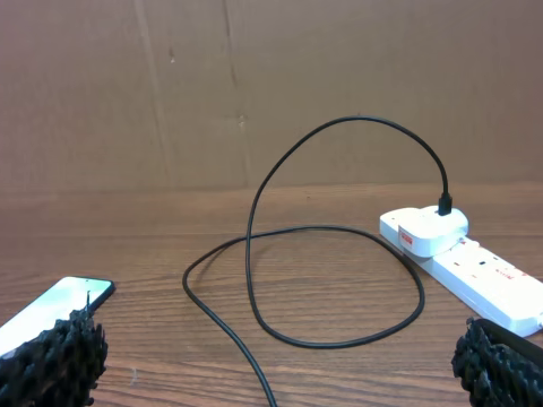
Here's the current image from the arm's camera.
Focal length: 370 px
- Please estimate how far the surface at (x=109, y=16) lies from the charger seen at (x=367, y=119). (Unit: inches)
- I'd say 18 in.
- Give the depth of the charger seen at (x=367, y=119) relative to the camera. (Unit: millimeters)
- Depth: 368 mm.
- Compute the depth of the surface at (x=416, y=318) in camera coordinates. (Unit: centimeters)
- Estimated at 34 cm.
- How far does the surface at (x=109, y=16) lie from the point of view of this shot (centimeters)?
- Close to 59 cm.
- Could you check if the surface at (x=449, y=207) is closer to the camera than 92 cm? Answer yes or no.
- yes
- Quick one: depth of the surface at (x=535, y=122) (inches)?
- The depth is 21 in.
